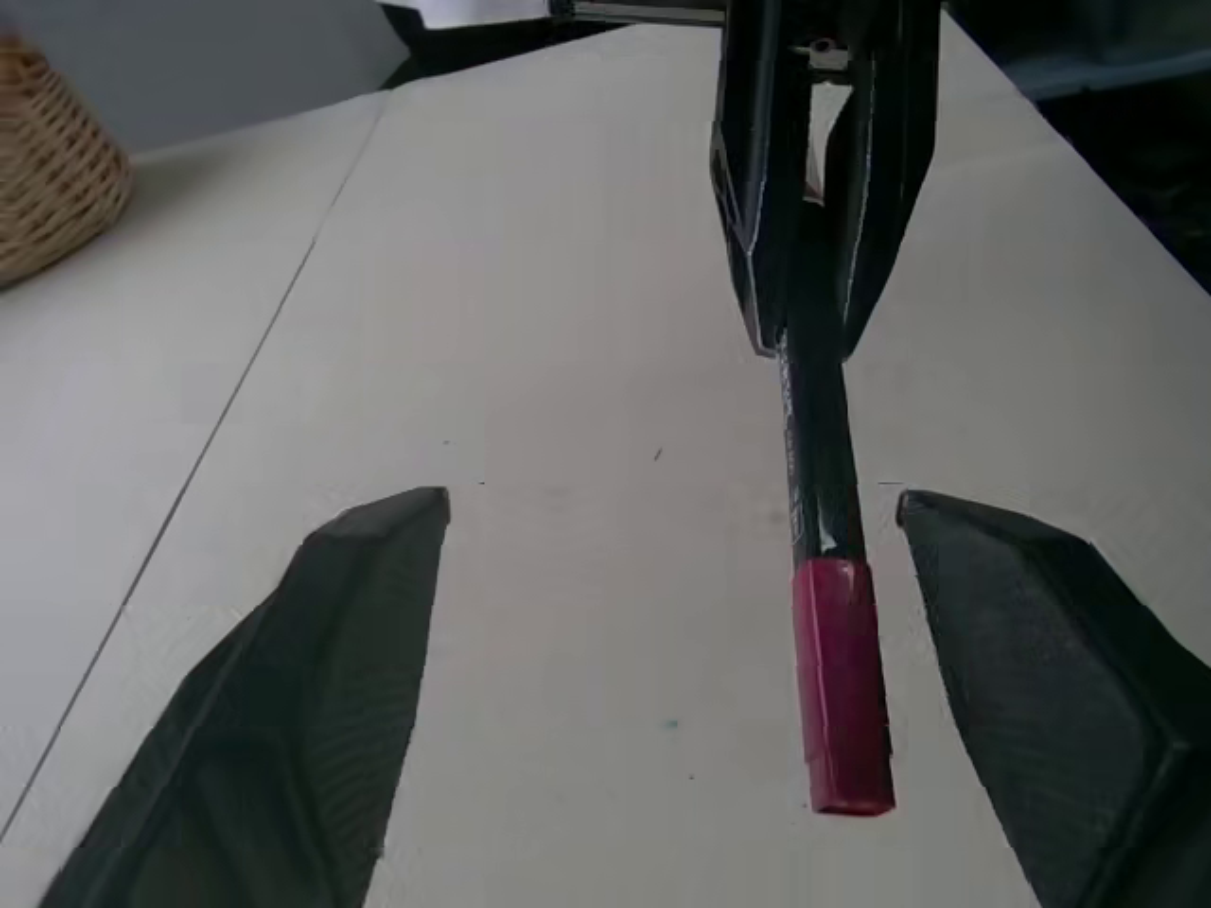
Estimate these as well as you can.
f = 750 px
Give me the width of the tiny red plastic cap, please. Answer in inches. Approx. 0.4 inches.
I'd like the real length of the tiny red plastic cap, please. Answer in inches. Approx. 1.3 inches.
